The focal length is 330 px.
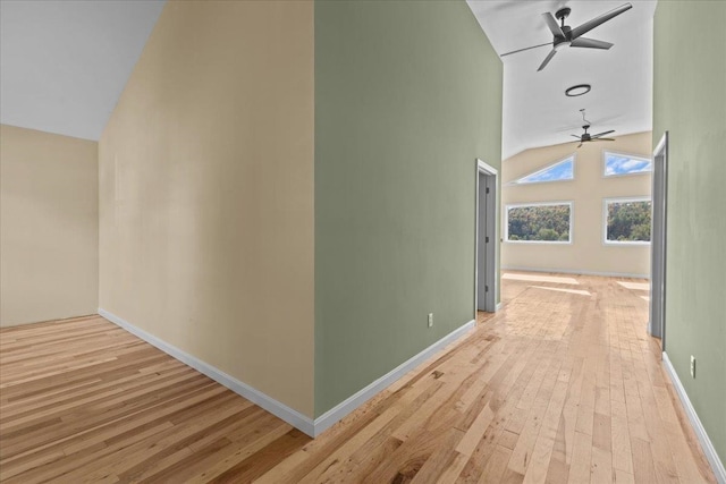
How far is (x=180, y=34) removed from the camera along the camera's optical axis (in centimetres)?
308

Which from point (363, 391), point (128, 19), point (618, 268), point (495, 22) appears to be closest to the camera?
point (363, 391)

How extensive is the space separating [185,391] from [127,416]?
394mm

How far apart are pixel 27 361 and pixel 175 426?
2305 mm

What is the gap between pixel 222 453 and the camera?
179cm

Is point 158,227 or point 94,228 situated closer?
point 158,227

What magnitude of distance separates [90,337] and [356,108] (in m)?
4.11

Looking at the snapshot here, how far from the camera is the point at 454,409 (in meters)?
2.21

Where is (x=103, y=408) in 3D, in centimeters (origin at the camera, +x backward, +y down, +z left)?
(-229, 116, 181)

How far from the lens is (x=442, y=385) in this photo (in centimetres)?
255

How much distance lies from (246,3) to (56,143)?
4.05 meters

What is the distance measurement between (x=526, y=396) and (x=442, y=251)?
1467 mm

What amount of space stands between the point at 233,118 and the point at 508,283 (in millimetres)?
6908

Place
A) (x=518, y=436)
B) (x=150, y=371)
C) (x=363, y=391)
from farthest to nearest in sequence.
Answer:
1. (x=150, y=371)
2. (x=363, y=391)
3. (x=518, y=436)

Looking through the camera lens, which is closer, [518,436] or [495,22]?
[518,436]

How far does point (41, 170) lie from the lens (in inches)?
174

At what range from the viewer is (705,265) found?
1932 millimetres

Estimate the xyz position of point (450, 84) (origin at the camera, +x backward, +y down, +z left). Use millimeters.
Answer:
(-3482, -1674, -934)

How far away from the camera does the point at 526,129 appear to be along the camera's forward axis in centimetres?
805

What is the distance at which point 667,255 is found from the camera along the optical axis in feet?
9.74

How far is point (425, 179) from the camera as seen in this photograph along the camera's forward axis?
3037mm

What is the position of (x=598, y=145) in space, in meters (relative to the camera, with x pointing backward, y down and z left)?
(-8.61, -2.53, -6.18)

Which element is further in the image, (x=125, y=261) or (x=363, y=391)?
(x=125, y=261)
